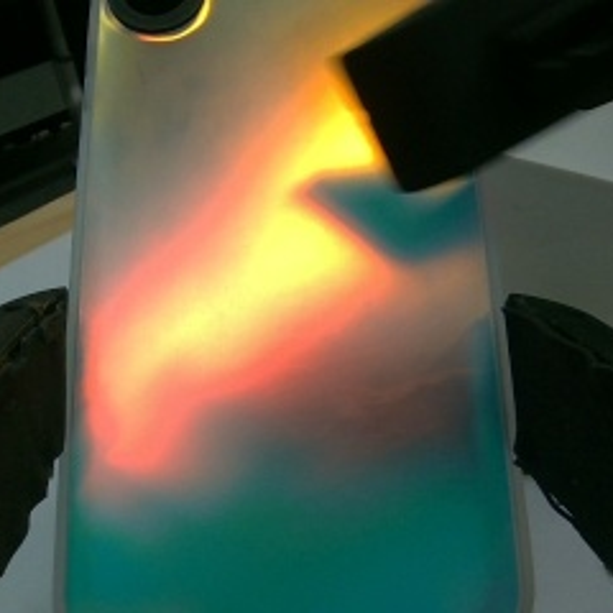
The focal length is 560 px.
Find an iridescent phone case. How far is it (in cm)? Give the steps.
Position in the image: (287, 473)
Opposite edges: (72, 306), (489, 306)
Size in the image = 489 - 72 = 417 px
True size ≈ 6.4 cm
Distance = focal length · true size / size in the image = 560 · 6.4 / 417 = 8.6 cm
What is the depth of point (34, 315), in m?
0.081
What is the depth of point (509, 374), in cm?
8.3
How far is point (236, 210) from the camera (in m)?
0.088
